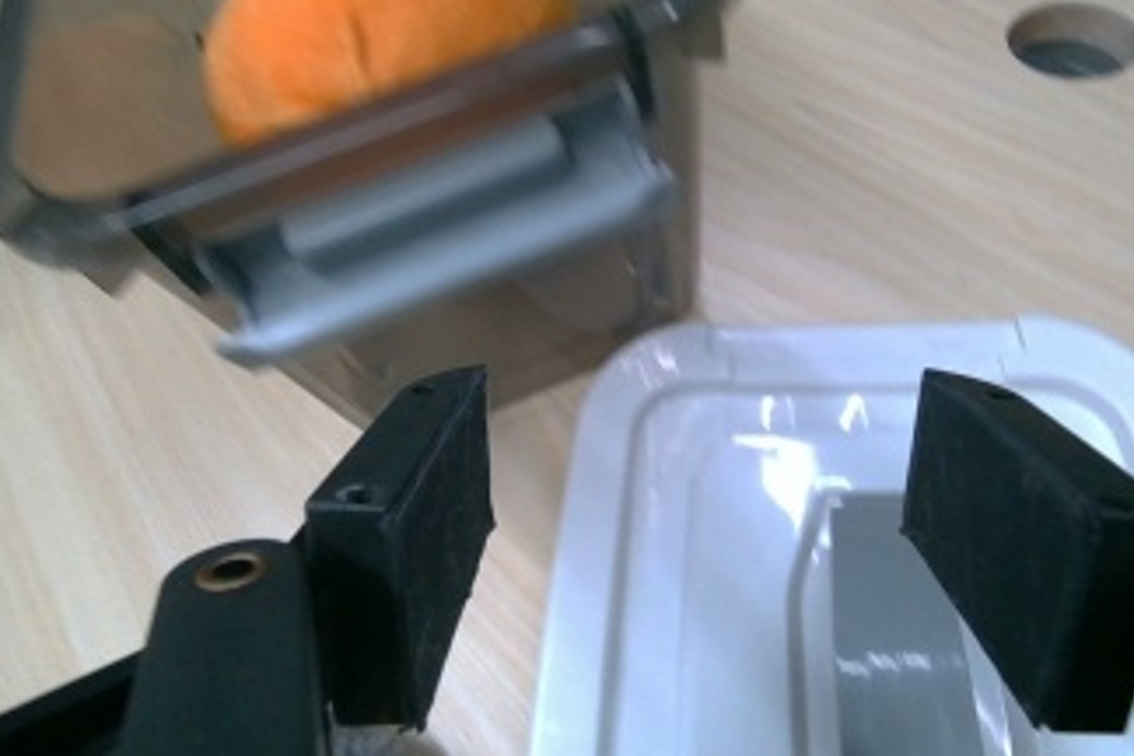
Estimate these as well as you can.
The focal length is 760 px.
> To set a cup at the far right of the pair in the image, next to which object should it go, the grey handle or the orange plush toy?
the grey handle
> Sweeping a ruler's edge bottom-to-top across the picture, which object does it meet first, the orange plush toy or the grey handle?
the grey handle
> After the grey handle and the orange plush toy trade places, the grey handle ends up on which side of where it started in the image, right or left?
left
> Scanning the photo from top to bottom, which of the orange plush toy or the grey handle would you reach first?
the orange plush toy
